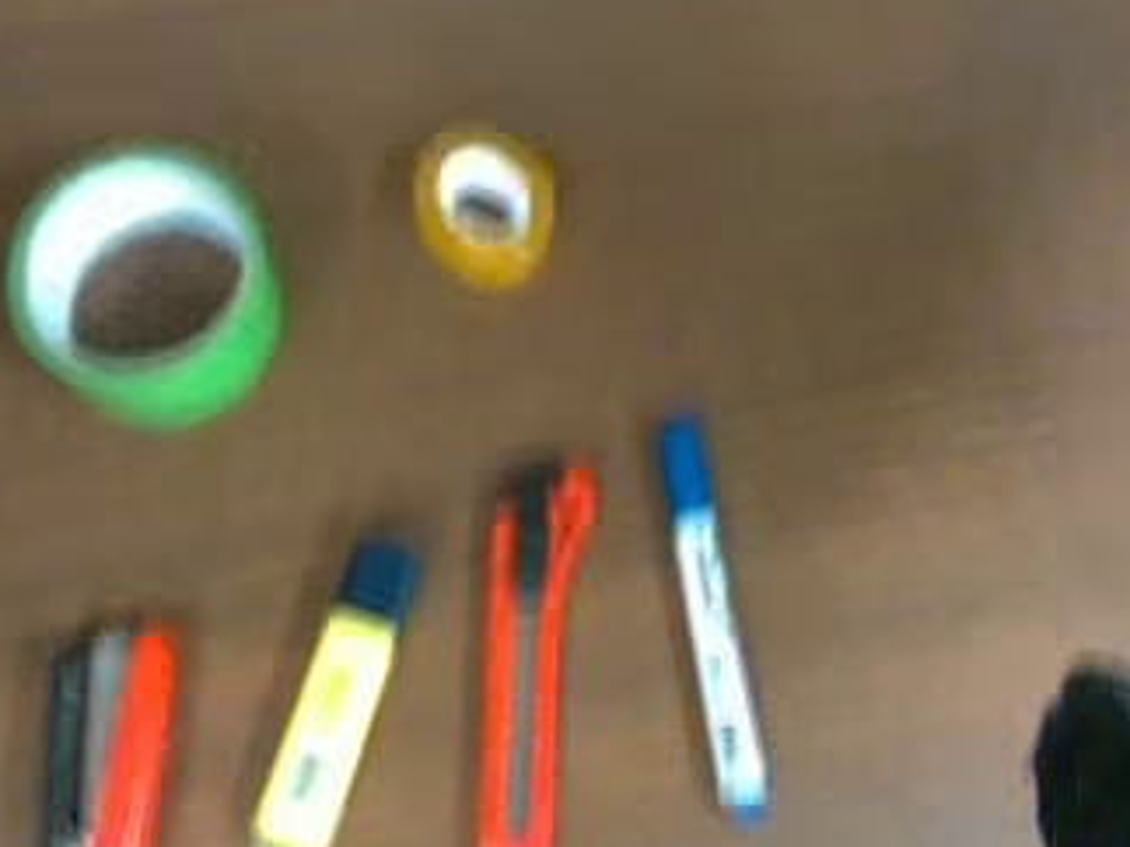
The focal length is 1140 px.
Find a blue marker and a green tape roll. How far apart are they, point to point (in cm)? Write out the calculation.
Blue marker: at (701, 614), depth ≈ 41.0 cm
Green tape roll: at (145, 288), depth ≈ 45.3 cm
Gap in the image plane ≈ 24.5 cm
Depth gap = 45.3 - 41.0 = 4.3 cm
Straight-line distance = √(gap in the image plane² + depth gap²) = √(24.5² + 4.3²) = 24.9 cm
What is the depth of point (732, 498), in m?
0.436
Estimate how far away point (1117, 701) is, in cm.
8.4
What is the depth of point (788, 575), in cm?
42.8
